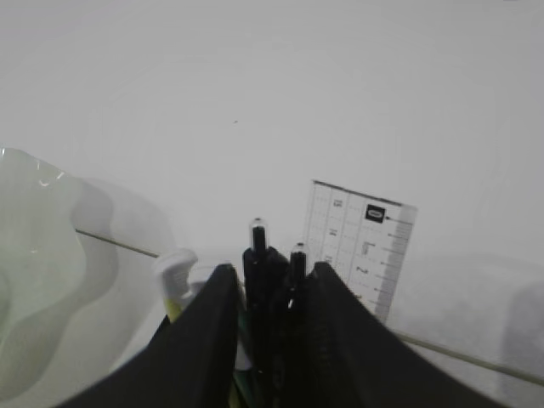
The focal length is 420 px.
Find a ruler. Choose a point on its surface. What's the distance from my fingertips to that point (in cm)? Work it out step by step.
Where the fingertips would meet: at (269, 275), depth ≈ 12.1 cm
Ruler: at (358, 231), depth ≈ 11.7 cm
Forward = object depth − fingertip depth = 11.7 − 12.1 = -0.4 cm
Right of the fingertips ≈ 2.5 cm
Down from the fingertips ≈ -1.3 cm
Total distance = √(forward² + right² + down²) = √((-0.4)² + 2.5² + (-1.3)²) = 2.8 cm
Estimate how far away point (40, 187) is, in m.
0.29
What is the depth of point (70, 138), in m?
0.40
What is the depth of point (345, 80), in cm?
46.1
